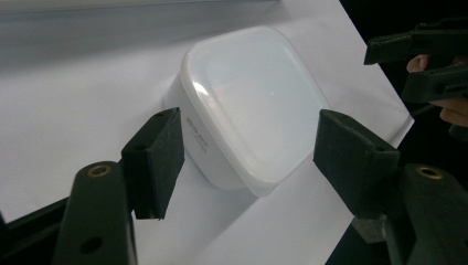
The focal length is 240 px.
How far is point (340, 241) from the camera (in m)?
0.265
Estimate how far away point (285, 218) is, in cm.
23.5
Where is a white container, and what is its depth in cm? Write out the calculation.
Pixel: (246, 95)
Edges: (202, 41), (289, 174)
Size in the image = √((289 - 202)² + (174 - 41)²) = 159 px
Real size ≈ 10.9 cm
Depth = focal length · real size / size in the image = 240 · 10.9 / 159 = 16.5 cm
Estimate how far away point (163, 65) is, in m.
0.218
